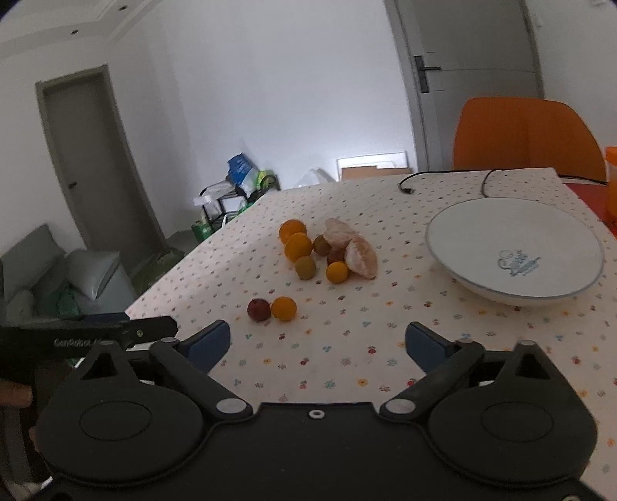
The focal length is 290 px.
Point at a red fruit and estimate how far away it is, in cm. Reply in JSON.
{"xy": [258, 309], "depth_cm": 29.3}
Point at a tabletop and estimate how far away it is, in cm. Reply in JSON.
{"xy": [347, 347], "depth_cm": 23.9}
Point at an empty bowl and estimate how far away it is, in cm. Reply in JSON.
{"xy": [515, 252], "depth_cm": 27.7}
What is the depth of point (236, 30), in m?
1.545
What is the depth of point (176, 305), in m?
0.360
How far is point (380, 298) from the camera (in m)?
0.283
